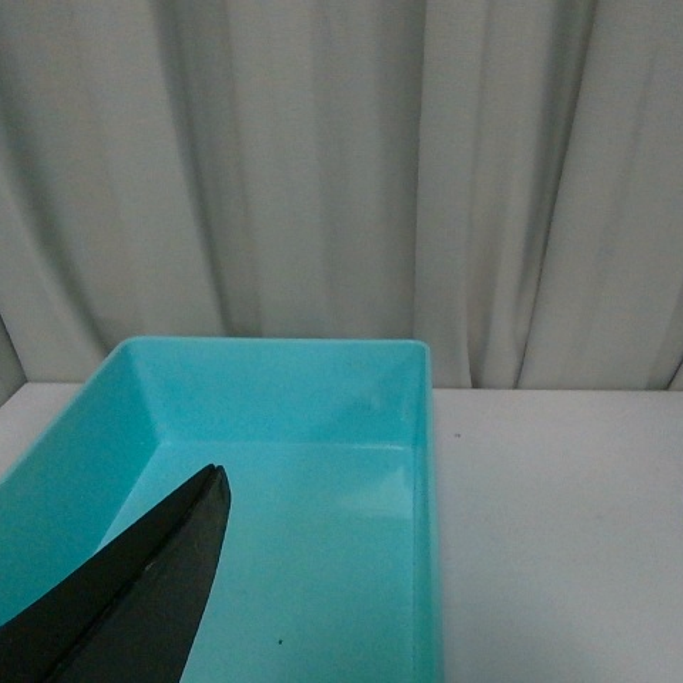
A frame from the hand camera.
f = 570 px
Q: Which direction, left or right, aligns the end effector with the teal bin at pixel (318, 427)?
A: left
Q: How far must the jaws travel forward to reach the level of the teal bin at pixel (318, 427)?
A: ~0.301 metres
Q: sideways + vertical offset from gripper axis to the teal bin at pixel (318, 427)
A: left: 0.075 metres / down: 0.224 metres
